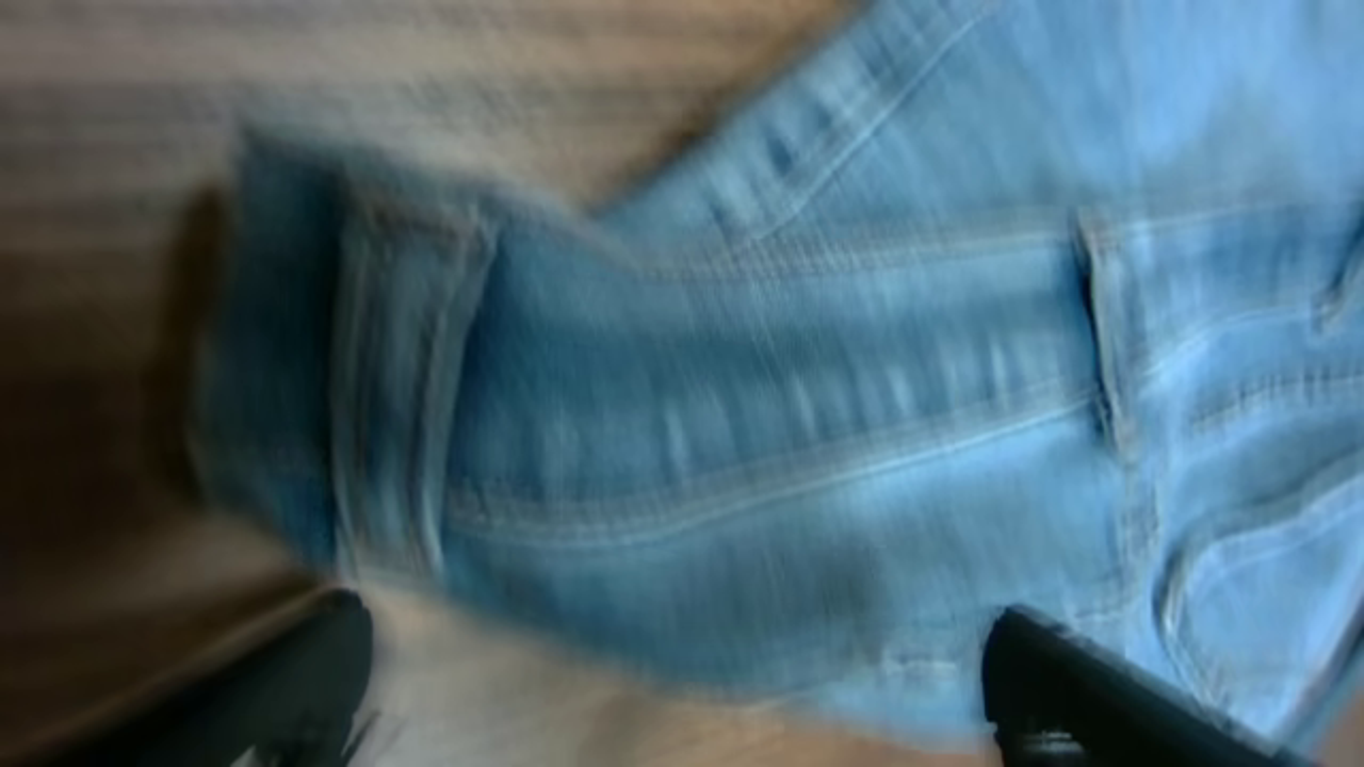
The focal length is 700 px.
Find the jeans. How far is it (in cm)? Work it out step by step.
Pixel: (917, 376)
Opposite edges: (778, 79), (778, 697)
Span in pixels = 697 − 79 = 618 px
Real span ≈ 13.3 cm
Depth = focal length × real span / span in pixels = 700 × 13.3 / 618 = 15.1 cm
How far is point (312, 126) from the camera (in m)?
0.099
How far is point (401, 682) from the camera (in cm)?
11.2
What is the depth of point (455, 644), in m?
0.116
